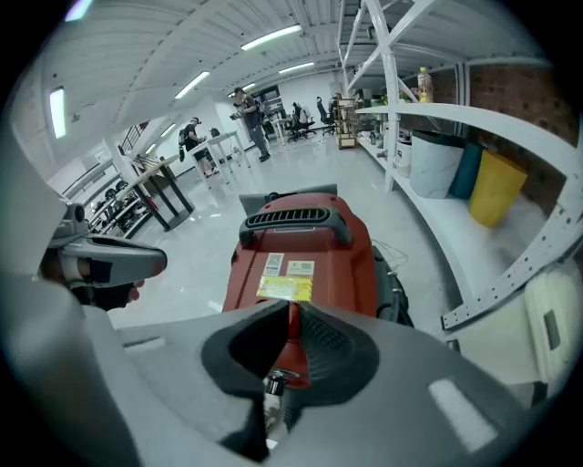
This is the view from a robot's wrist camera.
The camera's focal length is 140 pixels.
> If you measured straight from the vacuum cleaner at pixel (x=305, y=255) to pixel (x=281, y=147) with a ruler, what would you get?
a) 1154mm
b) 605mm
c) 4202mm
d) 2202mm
c)
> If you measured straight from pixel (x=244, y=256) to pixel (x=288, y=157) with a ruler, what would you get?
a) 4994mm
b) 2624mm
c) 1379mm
b)
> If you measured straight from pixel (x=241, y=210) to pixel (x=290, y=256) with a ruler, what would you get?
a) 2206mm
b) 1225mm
b)
